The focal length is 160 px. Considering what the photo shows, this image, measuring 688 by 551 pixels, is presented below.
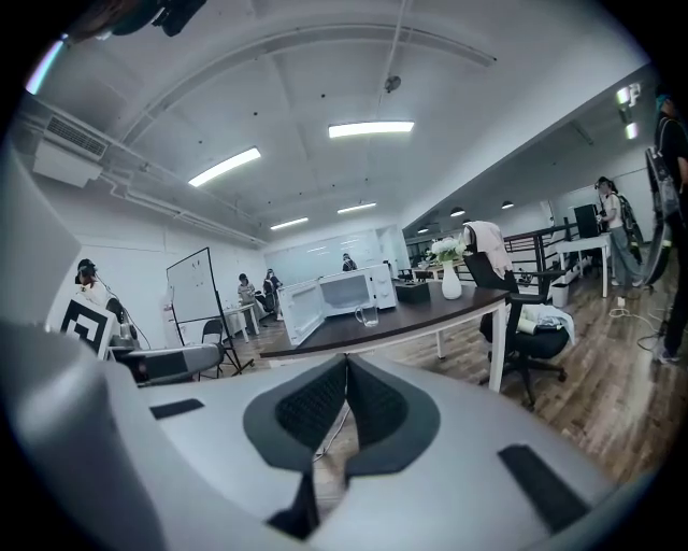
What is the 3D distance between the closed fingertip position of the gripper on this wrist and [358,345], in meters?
0.567

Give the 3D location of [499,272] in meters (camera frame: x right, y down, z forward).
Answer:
(1.075, -0.019, 0.913)

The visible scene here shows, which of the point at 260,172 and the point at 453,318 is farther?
the point at 260,172

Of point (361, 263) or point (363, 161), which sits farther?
point (361, 263)

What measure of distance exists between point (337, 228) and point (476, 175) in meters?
3.982

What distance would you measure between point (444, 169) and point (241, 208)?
555.9 centimetres

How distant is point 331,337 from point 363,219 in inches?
196.18

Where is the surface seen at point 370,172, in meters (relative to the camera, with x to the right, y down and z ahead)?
(0.636, -3.011, 4.274)

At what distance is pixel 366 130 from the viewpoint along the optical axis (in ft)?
5.835

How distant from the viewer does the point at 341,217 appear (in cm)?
513.6

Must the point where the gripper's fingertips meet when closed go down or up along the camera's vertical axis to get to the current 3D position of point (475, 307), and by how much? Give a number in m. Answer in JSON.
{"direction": "down", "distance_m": 0.088}

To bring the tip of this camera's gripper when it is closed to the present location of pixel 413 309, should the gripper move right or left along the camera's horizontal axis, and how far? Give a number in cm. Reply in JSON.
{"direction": "right", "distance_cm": 34.1}

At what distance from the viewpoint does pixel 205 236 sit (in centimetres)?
324.5

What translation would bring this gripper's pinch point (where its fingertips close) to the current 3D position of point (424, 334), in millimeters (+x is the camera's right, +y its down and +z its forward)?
(324, 193, 518)

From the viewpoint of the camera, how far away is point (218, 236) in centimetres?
367.7

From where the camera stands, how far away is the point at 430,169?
127.79 inches

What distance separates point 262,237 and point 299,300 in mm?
5415

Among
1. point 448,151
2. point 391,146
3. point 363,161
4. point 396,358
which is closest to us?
point 396,358

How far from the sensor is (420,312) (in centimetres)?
71.9

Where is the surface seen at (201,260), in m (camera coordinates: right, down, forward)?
(-1.963, -0.194, 1.728)

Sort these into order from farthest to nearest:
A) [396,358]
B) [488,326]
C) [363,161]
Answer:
[363,161] > [396,358] > [488,326]

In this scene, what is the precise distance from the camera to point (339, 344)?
618 millimetres

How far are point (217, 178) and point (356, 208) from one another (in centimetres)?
396.7

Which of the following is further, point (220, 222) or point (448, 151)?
point (220, 222)

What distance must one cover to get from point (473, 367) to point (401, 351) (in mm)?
803

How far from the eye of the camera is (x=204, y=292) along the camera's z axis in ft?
5.737

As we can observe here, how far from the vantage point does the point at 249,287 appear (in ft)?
11.514
